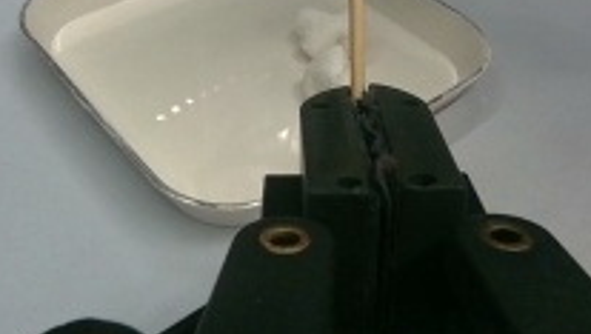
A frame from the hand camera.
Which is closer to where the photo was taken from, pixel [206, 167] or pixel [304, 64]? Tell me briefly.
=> Checking pixel [206, 167] against pixel [304, 64], the one with less depth is pixel [206, 167].
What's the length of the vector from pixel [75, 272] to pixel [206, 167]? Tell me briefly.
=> The straight-line distance between pixel [75, 272] and pixel [206, 167] is 5.6 cm.
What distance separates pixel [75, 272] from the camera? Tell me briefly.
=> The z-distance from the camera to pixel [75, 272] is 19.2 cm.
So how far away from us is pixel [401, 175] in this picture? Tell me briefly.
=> In this image, the depth of pixel [401, 175] is roughly 7.9 cm.
